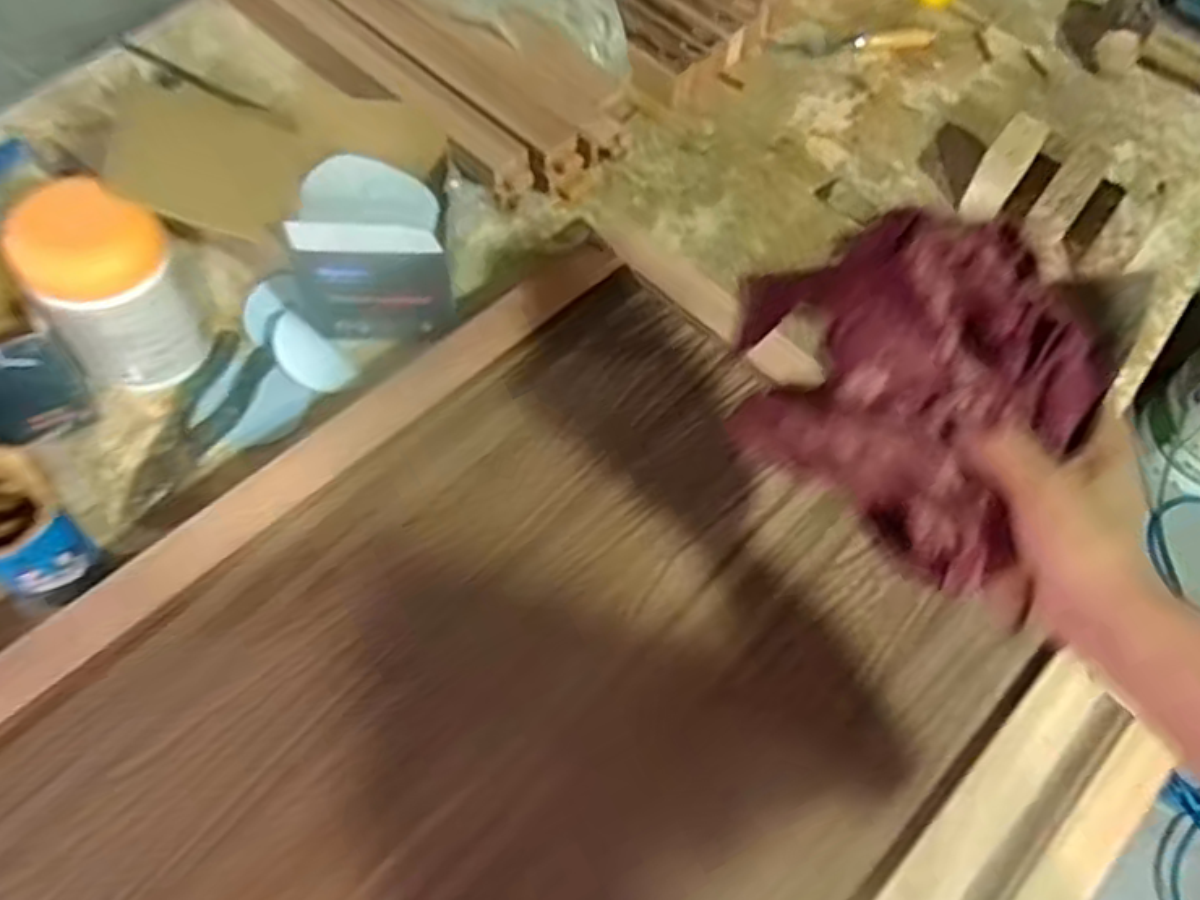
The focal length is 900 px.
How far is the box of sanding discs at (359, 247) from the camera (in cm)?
80.8
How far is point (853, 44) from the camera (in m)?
1.086
